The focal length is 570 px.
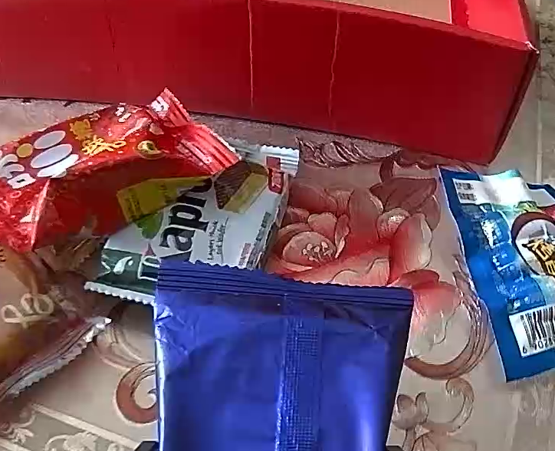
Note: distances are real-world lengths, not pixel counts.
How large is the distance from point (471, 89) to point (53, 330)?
188 millimetres

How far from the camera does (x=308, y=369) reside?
0.435 feet

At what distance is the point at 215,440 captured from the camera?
0.13m

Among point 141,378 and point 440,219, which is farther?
point 440,219

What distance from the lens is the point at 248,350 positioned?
0.13m

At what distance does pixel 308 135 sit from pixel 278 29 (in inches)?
2.24

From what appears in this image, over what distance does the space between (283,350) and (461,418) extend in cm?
8.7

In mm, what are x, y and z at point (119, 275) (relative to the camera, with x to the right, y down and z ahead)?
(-56, 17, 198)

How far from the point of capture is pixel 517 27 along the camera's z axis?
222 mm

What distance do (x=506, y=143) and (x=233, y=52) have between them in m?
0.14

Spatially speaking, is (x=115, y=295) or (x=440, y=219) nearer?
(x=115, y=295)

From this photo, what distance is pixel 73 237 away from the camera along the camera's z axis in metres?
0.20

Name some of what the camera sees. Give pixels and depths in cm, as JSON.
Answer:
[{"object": "light blue snack packet", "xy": [538, 273], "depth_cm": 20.2}, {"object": "green wafer pack", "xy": [201, 228], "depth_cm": 20.7}, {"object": "shiny blue foil packet", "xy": [278, 419], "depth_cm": 12.8}, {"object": "red candy bag", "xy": [85, 167], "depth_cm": 19.3}, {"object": "bread pack", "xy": [8, 327], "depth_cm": 17.5}]

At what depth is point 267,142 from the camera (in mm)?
261

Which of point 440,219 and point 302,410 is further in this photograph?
point 440,219

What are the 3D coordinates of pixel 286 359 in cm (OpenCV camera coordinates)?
(0.2, 3.2, 13.3)

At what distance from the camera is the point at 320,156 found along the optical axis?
25.7cm

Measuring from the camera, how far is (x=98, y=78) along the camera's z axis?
0.26 m
